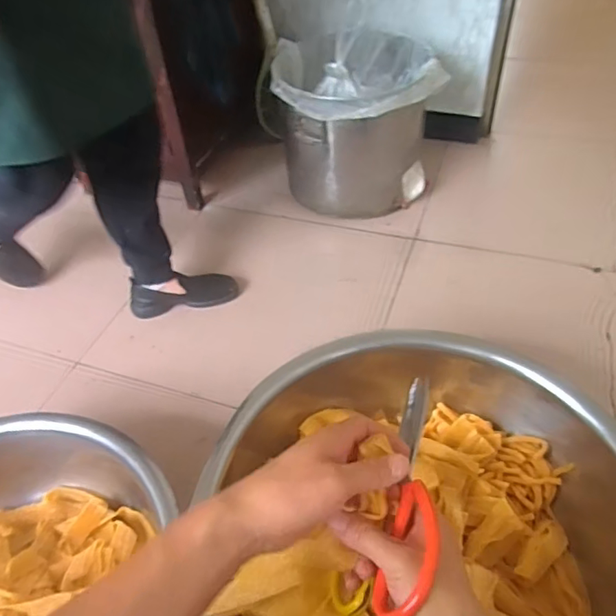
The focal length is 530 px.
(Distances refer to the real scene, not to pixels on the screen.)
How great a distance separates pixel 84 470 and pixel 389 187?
1002 mm

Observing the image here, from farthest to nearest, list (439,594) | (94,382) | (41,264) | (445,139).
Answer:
(445,139)
(41,264)
(94,382)
(439,594)

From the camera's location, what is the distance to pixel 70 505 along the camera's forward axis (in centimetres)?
88.5

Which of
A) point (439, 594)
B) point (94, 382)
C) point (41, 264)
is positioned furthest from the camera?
point (41, 264)

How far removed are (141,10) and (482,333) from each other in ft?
3.368

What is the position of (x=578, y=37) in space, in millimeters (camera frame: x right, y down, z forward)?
(1003, -1003, 1948)

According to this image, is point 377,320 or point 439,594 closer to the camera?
point 439,594

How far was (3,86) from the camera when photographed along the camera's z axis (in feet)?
2.535

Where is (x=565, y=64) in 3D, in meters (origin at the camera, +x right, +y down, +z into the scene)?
(0.986, -0.933, 2.013)

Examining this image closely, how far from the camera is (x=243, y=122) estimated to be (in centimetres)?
163.9

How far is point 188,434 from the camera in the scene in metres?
0.981

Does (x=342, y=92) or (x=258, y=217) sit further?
(x=258, y=217)

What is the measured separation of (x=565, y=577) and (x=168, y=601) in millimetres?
681

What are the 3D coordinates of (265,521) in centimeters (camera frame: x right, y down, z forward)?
(-2.8, 13.9, 34.2)

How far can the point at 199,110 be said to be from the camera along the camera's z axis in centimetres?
136.0

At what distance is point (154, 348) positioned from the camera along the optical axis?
3.761 feet

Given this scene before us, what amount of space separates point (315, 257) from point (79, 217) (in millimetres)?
618

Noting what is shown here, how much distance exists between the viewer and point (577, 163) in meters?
1.717

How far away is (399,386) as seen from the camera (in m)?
1.010

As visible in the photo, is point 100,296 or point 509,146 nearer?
point 100,296

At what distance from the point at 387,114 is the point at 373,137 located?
0.229ft

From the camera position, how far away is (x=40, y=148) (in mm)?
846

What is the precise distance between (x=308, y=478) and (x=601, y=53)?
2.142 metres
